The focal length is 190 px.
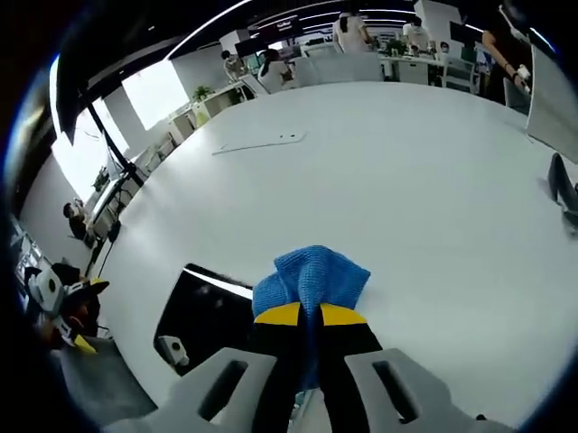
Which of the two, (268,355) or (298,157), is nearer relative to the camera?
(268,355)

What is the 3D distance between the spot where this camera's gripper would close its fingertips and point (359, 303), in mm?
69

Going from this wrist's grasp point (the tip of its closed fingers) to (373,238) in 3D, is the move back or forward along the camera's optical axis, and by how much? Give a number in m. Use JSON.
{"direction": "forward", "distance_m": 0.081}

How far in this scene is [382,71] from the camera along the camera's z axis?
658 mm

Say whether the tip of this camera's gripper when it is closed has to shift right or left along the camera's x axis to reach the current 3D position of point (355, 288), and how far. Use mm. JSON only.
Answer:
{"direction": "right", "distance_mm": 28}

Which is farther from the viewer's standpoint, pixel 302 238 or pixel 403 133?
pixel 403 133

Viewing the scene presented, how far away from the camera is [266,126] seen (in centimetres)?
52.6

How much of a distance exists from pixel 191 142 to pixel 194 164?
0.352 metres

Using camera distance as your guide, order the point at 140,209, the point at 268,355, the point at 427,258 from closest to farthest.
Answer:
the point at 268,355 → the point at 427,258 → the point at 140,209

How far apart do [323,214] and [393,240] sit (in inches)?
3.82

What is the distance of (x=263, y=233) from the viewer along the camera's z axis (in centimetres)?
25.8

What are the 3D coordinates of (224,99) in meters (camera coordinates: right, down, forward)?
(-1.668, -2.640, 3.361)

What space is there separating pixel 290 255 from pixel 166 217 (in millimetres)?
395

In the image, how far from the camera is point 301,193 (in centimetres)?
29.0

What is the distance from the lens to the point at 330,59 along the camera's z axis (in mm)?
716

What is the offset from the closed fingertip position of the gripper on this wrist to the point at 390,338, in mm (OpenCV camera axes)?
(73, 57, 8)

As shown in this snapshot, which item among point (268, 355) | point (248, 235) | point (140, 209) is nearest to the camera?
point (268, 355)

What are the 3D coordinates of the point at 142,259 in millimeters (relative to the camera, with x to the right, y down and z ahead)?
(-348, 90, 305)

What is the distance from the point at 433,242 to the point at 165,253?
42.9 centimetres

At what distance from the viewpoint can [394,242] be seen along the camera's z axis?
198 millimetres

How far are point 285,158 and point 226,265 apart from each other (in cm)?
23.8

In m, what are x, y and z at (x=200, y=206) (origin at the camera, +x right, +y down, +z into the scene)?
(-0.201, -0.026, 0.350)

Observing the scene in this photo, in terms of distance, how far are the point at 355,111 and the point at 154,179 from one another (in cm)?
78.1

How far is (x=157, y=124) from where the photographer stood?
3.451m

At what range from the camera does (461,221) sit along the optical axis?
183mm

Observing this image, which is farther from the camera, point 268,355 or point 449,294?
point 449,294

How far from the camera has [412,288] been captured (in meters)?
0.160
